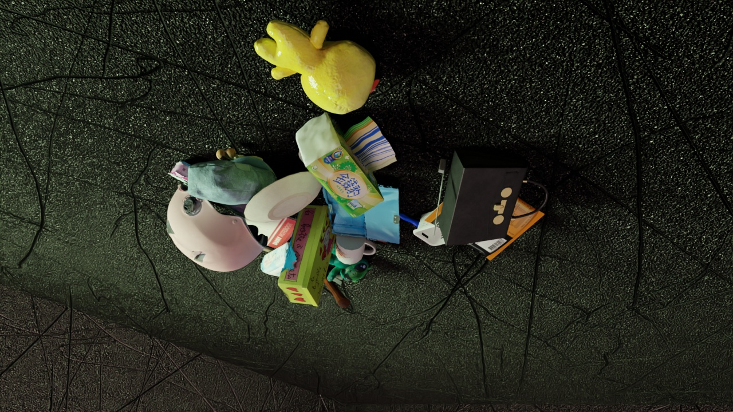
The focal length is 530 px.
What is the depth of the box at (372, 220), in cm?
120.7
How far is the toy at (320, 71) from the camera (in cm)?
80.8
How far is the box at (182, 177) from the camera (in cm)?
124.7
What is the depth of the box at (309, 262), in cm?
126.9
